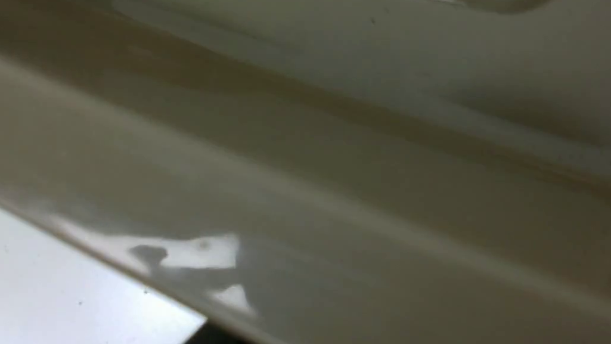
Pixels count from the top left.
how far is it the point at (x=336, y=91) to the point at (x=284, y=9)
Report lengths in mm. 28 millimetres
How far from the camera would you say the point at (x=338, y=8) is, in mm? 152 millimetres
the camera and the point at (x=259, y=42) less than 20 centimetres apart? yep
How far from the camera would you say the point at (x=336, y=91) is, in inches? 6.1 inches
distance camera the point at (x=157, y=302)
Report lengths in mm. 163 millimetres
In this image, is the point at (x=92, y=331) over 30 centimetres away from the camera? nope
